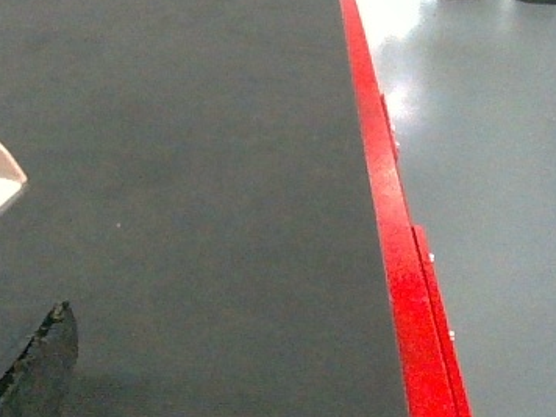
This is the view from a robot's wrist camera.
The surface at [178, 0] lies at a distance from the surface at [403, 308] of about seventy-seven centimetres.
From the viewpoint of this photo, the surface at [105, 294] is forty-five centimetres away.
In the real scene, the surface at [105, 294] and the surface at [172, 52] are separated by fifty centimetres, point to point.
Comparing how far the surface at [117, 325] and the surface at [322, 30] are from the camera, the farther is the surface at [322, 30].
